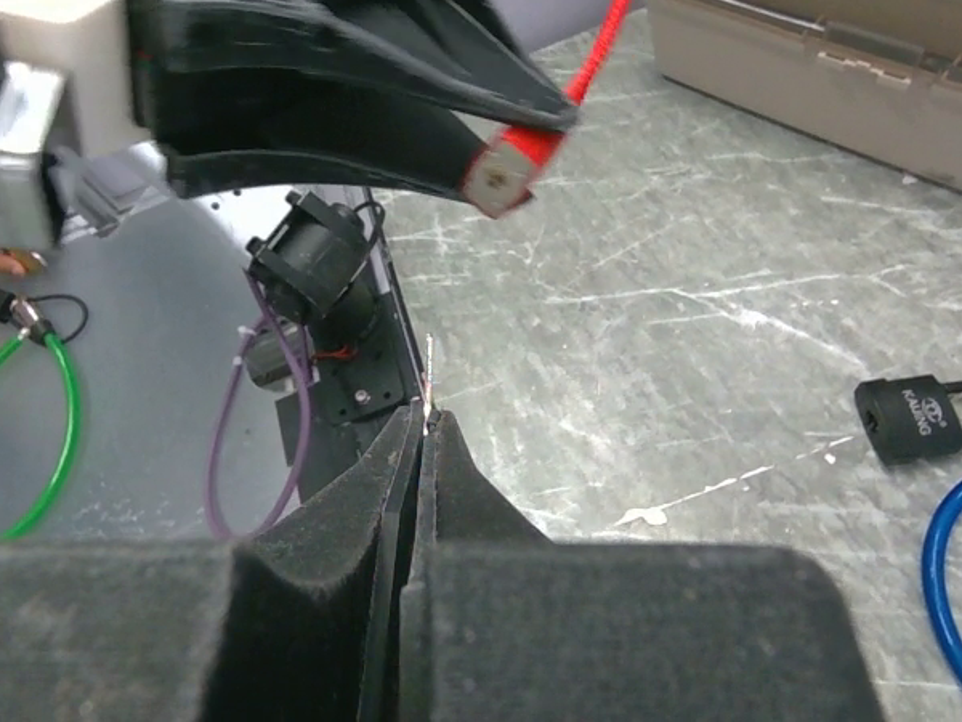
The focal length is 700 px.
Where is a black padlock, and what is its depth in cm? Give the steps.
Location: (913, 429)
Edge pixels: (930, 376), (942, 455)
Size in the image = √((942 - 930)² + (455 - 376)²) = 80 px
Physical size ≈ 5.3 cm
Distance from the camera = focal length · physical size / size in the image = 700 · 5.3 / 80 = 46.4 cm
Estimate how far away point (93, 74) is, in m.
0.197
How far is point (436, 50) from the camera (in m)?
0.215
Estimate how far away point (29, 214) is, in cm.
18.5
